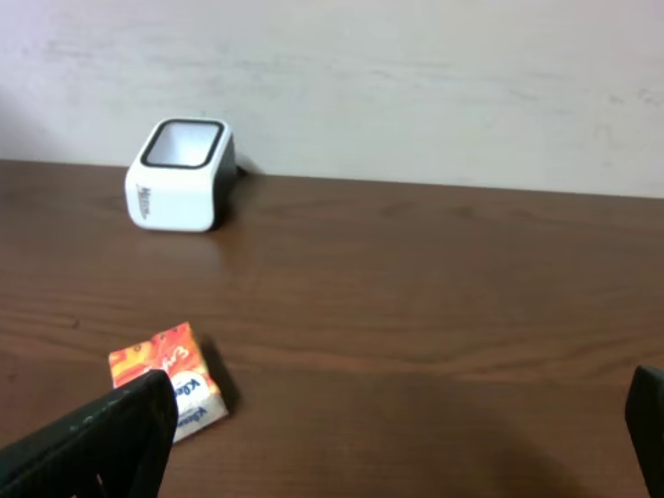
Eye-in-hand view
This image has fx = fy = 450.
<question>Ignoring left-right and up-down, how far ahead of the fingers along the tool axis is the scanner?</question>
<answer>35.9 centimetres</answer>
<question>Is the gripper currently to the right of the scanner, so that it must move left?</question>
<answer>Yes</answer>
